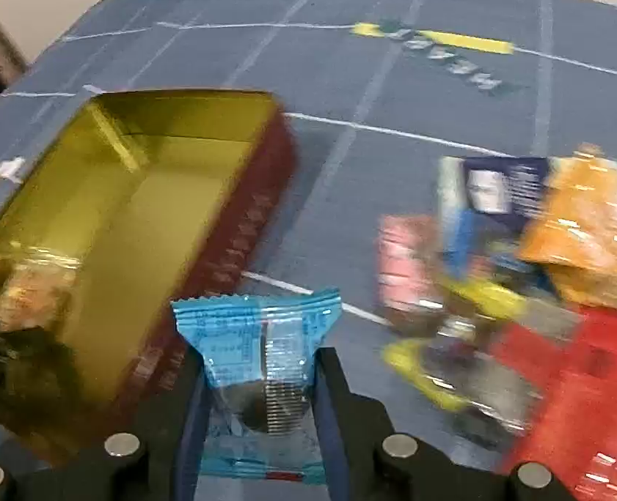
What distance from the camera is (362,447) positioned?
8.0cm

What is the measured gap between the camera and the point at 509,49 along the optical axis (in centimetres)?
31.1

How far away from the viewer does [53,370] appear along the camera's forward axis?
0.241 m

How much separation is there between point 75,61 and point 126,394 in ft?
1.585

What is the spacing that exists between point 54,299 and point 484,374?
0.828 ft

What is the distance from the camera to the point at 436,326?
18.9 cm

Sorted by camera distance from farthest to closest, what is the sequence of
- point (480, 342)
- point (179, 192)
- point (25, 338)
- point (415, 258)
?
point (179, 192) > point (25, 338) > point (415, 258) > point (480, 342)

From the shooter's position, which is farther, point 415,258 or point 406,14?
point 406,14

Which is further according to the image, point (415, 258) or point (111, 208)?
point (111, 208)

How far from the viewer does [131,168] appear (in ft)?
1.064

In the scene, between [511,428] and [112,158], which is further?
[112,158]

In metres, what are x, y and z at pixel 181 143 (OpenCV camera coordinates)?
(-0.095, -0.081, 0.326)

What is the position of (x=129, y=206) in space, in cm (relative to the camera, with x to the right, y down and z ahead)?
(-12.6, -3.1, 30.1)

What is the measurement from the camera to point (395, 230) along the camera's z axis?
21.0 centimetres

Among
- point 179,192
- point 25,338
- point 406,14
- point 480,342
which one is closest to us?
point 480,342

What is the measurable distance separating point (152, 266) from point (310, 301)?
0.179 metres

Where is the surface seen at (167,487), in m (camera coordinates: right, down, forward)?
(-0.024, 0.042, 0.068)

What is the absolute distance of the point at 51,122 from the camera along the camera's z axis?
38.4 cm

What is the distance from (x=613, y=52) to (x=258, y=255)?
13.14 inches

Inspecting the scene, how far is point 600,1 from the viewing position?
1.064 feet

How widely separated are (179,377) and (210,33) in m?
0.418

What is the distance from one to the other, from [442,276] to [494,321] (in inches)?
1.22

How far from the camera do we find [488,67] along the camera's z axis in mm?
304
